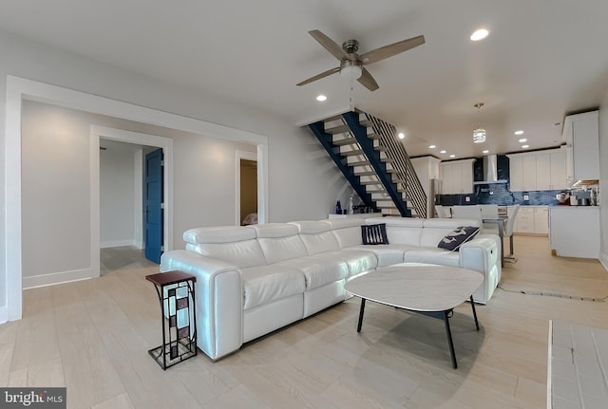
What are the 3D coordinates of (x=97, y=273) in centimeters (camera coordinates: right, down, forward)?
(-309, 104, 406)

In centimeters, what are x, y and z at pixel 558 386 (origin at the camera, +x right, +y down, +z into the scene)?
(137, 99, 147)

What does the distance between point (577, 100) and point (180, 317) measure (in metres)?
6.05

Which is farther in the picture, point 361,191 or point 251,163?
point 251,163

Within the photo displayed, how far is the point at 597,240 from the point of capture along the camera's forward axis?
487cm

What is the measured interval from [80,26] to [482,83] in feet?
14.6

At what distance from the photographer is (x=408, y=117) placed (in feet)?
16.1

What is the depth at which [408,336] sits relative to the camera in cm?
221

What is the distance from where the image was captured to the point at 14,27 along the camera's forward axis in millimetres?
2414

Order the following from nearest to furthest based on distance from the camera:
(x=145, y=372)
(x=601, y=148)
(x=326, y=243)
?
1. (x=145, y=372)
2. (x=326, y=243)
3. (x=601, y=148)

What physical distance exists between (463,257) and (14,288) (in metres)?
4.44

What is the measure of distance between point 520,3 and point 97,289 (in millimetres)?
5233

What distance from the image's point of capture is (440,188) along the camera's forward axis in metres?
9.25

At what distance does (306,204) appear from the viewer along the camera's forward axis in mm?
5426

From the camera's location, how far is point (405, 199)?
5902mm

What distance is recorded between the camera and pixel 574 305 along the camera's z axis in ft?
9.18

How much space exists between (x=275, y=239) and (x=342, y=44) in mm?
2157

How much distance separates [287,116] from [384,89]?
182 cm

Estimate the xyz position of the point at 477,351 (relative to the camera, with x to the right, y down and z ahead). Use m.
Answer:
(1.26, 1.07, 1.97)

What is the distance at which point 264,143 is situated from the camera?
15.3 feet

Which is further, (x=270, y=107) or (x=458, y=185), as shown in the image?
(x=458, y=185)

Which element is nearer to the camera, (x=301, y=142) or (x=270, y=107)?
(x=270, y=107)

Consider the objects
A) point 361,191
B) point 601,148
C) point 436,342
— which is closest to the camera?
point 436,342
